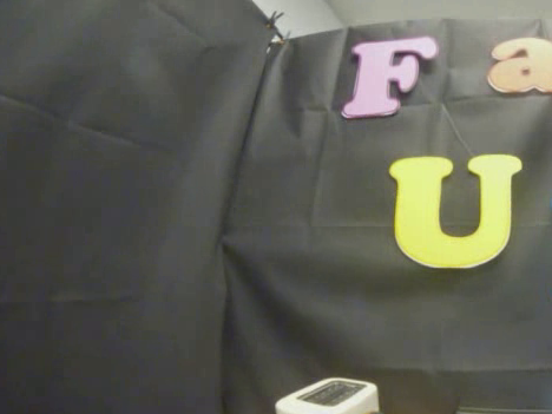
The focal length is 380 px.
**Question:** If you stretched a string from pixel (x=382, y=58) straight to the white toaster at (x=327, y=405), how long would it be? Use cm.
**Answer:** 121.9

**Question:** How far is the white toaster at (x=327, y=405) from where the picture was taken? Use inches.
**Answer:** 23.5

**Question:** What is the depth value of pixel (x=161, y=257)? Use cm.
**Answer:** 98.7

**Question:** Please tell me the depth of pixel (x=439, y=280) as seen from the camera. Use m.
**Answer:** 0.857

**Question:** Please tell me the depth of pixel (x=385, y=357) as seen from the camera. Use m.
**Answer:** 0.870

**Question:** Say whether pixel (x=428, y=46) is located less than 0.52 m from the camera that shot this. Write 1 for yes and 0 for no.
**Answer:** 0

